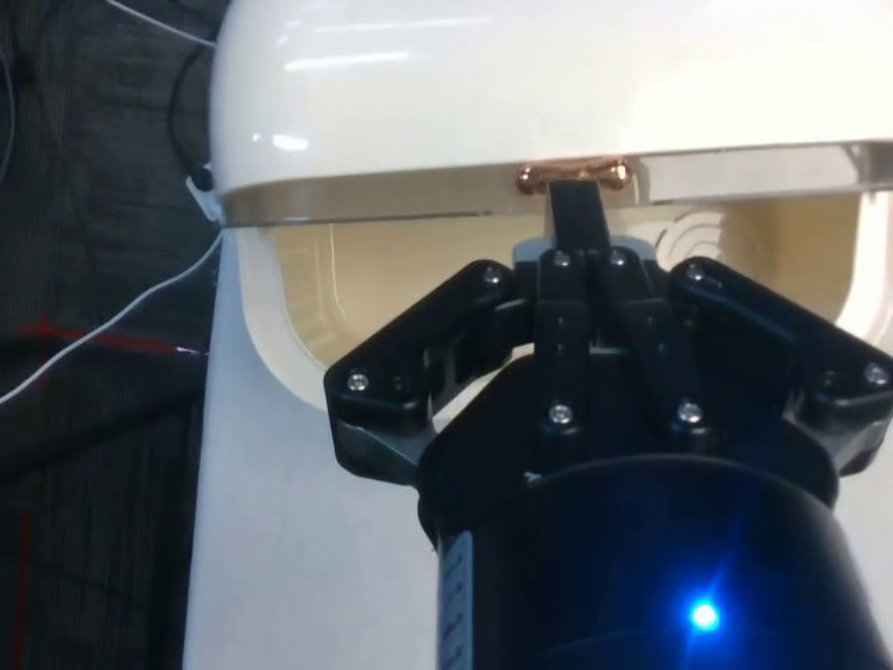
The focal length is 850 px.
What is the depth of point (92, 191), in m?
1.447
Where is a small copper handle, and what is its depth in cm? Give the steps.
Pixel: (611, 173)
Edge pixels: (516, 179), (632, 173)
Apparent size = √((632 − 516)² + (179 − 173)²) = 116 px
Actual size ≈ 4.4 cm
Distance = focal length × actual size ÷ apparent size = 850 × 4.4 ÷ 116 = 32.2 cm
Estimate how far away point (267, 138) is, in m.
0.340
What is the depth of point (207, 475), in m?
0.645
